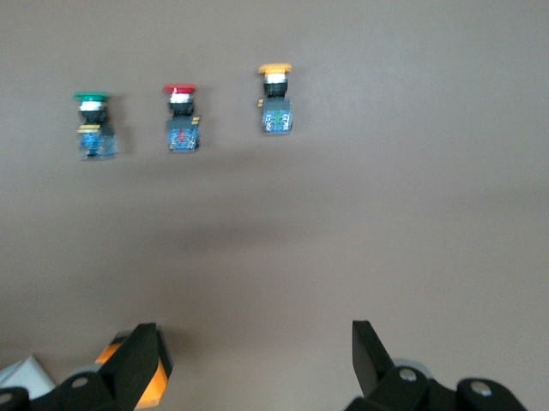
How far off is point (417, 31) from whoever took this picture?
39.8 cm
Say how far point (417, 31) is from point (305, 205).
25.5 cm
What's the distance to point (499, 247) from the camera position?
46.6 cm
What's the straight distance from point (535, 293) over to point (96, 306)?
65.2 cm
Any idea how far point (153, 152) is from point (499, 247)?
49.6 cm
